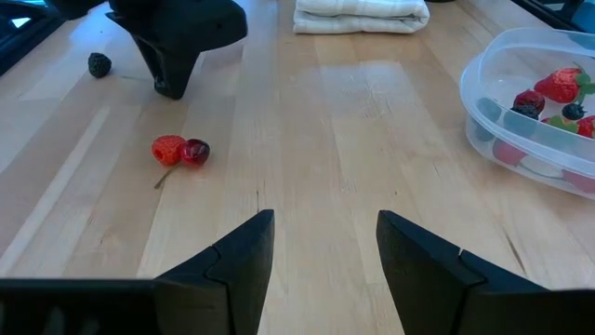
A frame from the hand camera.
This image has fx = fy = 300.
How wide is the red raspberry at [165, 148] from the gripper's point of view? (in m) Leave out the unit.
0.023
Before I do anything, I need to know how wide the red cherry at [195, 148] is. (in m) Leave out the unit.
0.020
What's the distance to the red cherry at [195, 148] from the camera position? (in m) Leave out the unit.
0.236
